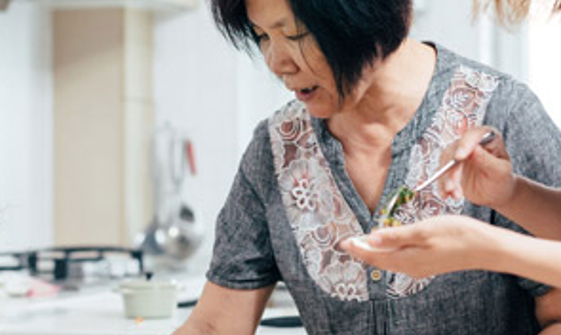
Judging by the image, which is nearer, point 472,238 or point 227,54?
point 472,238

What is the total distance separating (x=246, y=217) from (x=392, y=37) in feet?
0.96

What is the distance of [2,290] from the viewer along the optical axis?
250cm

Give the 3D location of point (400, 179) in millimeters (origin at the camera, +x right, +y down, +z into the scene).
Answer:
(142, 15, 1552)

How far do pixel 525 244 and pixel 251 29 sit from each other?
68cm

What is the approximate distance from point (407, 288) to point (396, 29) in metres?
0.30

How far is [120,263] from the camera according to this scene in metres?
3.18

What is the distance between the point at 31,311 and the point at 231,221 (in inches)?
39.1

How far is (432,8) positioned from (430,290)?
8.56 ft

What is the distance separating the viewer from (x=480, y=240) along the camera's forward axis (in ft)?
3.23

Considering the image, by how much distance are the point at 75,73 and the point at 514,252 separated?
2976 millimetres

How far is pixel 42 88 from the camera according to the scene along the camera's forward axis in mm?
3794

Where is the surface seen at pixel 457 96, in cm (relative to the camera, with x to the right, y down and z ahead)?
(21, -9, 158)

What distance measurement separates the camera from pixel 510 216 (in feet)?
4.19

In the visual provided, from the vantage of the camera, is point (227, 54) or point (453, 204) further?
point (227, 54)

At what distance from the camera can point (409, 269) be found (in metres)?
1.04

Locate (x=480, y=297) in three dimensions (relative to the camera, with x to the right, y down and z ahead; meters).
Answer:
(0.23, 0.15, 1.53)

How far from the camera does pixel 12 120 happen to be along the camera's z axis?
11.9 ft

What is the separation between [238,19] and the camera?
1576 mm

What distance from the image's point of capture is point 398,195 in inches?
56.9

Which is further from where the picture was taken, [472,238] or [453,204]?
[453,204]

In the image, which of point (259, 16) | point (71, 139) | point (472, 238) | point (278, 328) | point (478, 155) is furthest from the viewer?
point (71, 139)

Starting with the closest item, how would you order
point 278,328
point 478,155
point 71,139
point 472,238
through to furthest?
1. point 472,238
2. point 478,155
3. point 278,328
4. point 71,139
